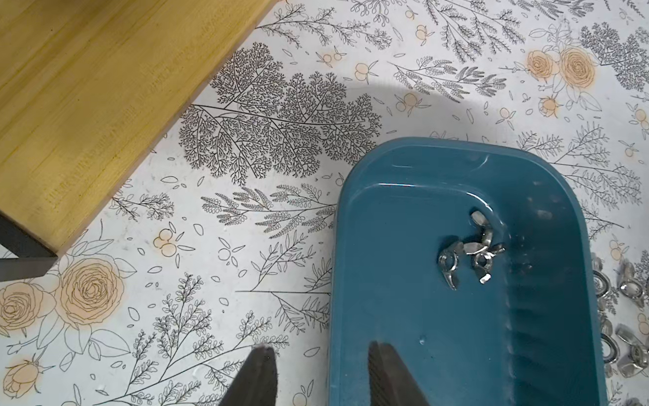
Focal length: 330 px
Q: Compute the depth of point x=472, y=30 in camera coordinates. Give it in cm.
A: It's 29.4cm away.
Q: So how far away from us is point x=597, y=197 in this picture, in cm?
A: Somewhere near 30.2cm.
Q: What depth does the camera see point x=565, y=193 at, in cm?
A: I'd estimate 22.0cm.
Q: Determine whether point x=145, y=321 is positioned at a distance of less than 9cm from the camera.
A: no
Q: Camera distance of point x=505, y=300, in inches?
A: It's roughly 10.6in from the lens.
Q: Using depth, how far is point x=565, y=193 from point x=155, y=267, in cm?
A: The distance is about 27.3cm.
